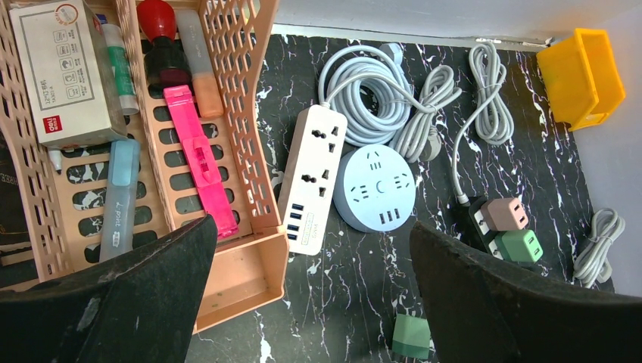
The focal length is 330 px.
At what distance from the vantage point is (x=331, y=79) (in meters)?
0.404

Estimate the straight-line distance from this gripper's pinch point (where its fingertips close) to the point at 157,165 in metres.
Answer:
0.155

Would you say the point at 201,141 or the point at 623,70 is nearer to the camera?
the point at 201,141

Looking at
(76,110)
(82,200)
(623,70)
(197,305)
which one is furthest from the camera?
(623,70)

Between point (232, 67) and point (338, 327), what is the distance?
30.3 cm

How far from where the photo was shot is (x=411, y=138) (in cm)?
42.0

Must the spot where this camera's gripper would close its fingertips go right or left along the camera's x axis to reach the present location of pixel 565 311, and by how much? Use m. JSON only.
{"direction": "right", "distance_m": 0.046}

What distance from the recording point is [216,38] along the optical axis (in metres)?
0.319

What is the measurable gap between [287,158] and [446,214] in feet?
0.845

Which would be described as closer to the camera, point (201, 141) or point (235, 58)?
point (235, 58)

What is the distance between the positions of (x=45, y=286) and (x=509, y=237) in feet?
1.655

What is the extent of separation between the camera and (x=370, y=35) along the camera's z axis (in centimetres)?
47.2

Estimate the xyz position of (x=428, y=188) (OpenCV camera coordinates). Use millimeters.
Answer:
(163, 6, 473)

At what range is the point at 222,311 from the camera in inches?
12.31

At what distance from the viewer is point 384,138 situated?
42.3cm

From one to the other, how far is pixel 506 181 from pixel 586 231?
251mm

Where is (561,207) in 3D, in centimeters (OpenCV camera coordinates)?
(47.0, 4.4, 61.7)

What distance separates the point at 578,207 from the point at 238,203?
67.8 centimetres

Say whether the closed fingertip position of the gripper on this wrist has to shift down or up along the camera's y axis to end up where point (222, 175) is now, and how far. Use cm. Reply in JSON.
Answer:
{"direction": "up", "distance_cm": 2.8}

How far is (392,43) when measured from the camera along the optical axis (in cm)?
48.3

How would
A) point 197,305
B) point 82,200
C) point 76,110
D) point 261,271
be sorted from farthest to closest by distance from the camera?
point 261,271
point 82,200
point 76,110
point 197,305

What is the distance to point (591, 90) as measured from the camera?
58.0 centimetres

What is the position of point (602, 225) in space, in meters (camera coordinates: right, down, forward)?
(0.563, 0.081, 0.633)

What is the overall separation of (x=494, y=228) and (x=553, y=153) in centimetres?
29.8

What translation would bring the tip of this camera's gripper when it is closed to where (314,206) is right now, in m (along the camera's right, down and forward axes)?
(0.002, 0.006, 0.198)

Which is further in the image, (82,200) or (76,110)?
(82,200)

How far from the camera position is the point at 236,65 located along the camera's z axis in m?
0.285
